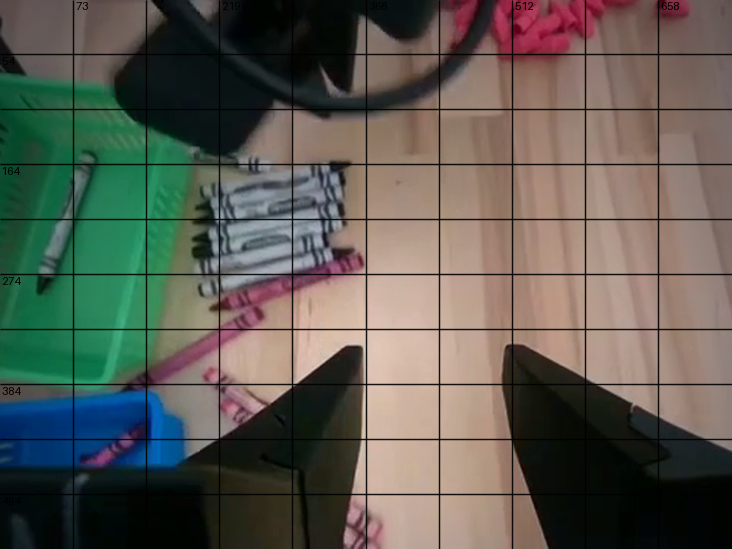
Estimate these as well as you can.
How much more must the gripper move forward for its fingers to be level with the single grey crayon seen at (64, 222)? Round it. About 18 centimetres along the axis.
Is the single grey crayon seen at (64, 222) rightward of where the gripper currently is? no
